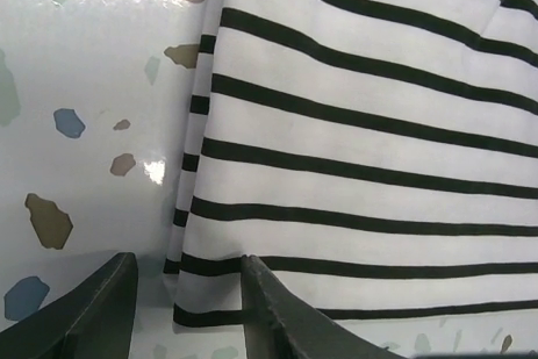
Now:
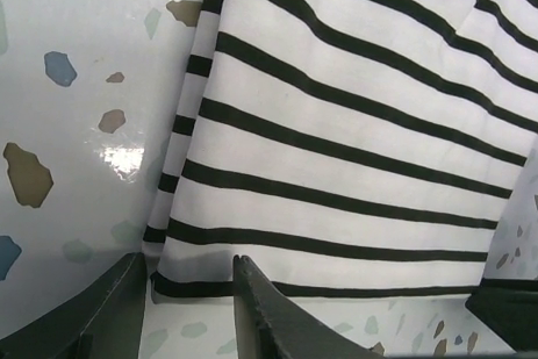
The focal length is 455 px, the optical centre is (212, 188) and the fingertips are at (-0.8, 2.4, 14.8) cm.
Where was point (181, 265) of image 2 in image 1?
[197, 296]
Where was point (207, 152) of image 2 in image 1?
[212, 188]
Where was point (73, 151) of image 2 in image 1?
[89, 196]
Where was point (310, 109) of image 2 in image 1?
[320, 134]
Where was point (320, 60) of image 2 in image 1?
[326, 85]
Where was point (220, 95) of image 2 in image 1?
[220, 133]
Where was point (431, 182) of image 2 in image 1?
[469, 194]
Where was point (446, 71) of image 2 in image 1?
[474, 78]
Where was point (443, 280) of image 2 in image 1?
[499, 295]
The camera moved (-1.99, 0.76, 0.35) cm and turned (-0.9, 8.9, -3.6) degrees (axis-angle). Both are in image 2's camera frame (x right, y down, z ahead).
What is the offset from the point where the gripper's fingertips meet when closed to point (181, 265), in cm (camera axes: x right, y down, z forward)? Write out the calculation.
In image 1: (197, 296)
Lens distortion: small
With the camera's turn undone = (197, 296) rotated by (0.9, -8.9, 3.6) degrees = (119, 287)
Shift in x = 119 − 181 = -62 px
Pixels from centre = 119 − 212 = -93 px
Depth = (focal length × move right − pixels from centre × move ahead) ÷ shift = (455 × (-1.99) − (-93) × 0.35) ÷ (-62) = (-905.45 − (-32.55)) ÷ (-62) = -872.9 ÷ (-62) = 14.1 cm
Right of the camera = (x − centre x) × depth ÷ focal length = (181 − 212) × 14.1 ÷ 455 = -1.0 cm
Down from the camera = (y − centre y) × depth ÷ focal length = (265 − 188) × 14.1 ÷ 455 = 2.4 cm
From the fingertips = (right, down, depth) − fingertips = (-1.0, 2.4, 14.1) − (-0.8, 2.4, 14.8) = (-0.2, 0.0, -0.7) cm
Between the fingers? yes
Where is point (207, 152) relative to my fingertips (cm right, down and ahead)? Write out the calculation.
In image 1: (212, 188)
Lens distortion: small
With the camera's turn undone = (212, 188) rotated by (0.9, -8.9, 3.6) degrees = (141, 179)
Shift in x = 141 − 207 = -66 px
Pixels from centre = 141 − 212 = -71 px
Depth = (focal length × move right − pixels from centre × move ahead) ÷ shift = (455 × (-1.99) − (-71) × 0.35) ÷ (-66) = (-905.45 − (-24.85)) ÷ (-66) = -880.6 ÷ (-66) = 13.3 cm
Right of the camera = (x − centre x) × depth ÷ focal length = (207 − 212) × 13.3 ÷ 455 = -0.1 cm
Down from the camera = (y − centre y) × depth ÷ focal length = (152 − 188) × 13.3 ÷ 455 = -1.1 cm
From the fingertips = (right, down, depth) − fingertips = (-0.1, -1.1, 13.3) − (-0.8, 2.4, 14.8) = (0.7, -3.5, -1.5) cm
Between the fingers? no
